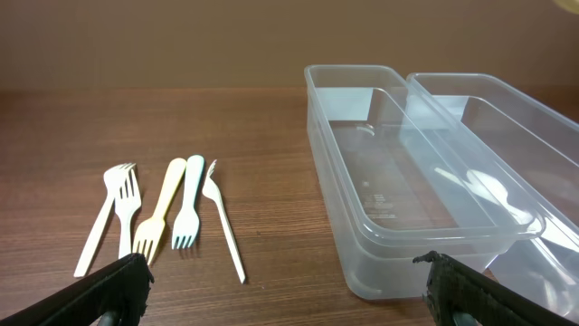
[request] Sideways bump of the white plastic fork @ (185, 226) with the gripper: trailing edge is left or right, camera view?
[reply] right
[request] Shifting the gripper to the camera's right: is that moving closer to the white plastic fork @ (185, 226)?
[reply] no
